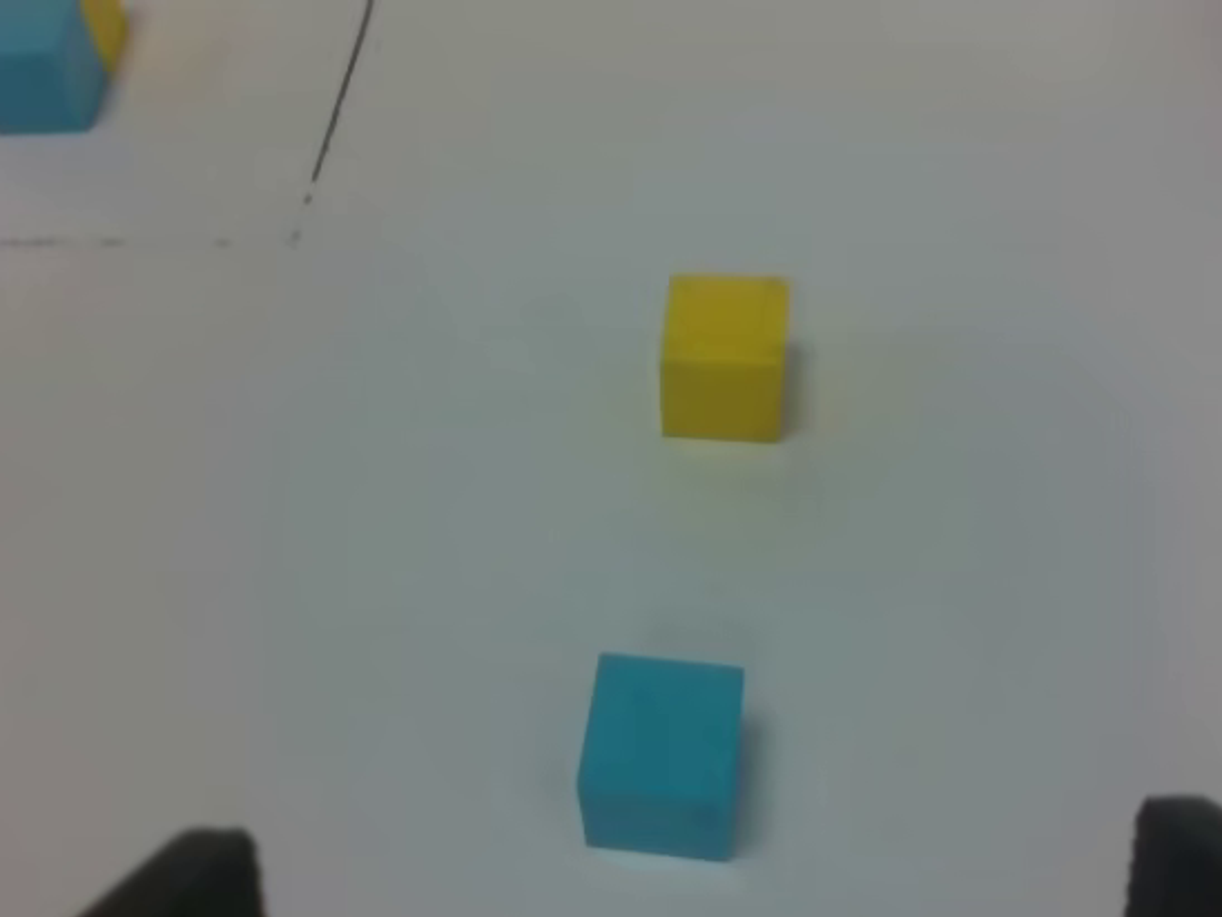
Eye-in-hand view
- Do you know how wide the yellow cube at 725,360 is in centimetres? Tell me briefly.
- The yellow cube at 725,360 is roughly 3.9 cm across.
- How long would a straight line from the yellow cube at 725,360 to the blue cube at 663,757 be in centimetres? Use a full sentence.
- The estimated distance from the blue cube at 663,757 to the yellow cube at 725,360 is 14.5 cm.
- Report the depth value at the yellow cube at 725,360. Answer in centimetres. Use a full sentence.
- The yellow cube at 725,360 has a depth from the camera of 42.8 cm.
